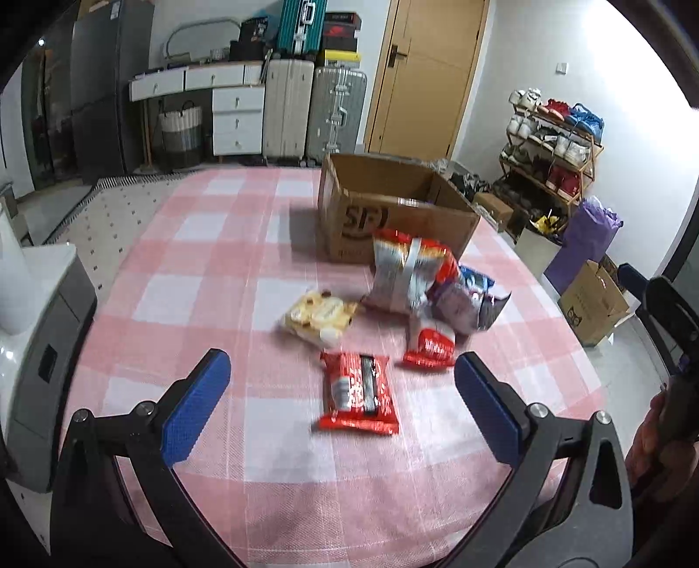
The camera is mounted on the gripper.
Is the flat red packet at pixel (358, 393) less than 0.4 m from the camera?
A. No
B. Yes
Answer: B. Yes
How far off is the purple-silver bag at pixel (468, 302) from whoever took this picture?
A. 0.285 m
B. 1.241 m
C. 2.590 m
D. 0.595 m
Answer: A. 0.285 m
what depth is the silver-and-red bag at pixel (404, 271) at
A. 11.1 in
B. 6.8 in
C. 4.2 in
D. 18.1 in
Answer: A. 11.1 in
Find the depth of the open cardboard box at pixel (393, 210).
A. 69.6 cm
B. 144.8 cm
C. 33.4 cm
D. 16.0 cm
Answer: C. 33.4 cm
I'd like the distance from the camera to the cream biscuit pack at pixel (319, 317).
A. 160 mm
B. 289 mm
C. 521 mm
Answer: B. 289 mm
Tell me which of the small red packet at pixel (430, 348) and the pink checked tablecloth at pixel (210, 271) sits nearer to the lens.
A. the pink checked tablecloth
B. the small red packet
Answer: B. the small red packet
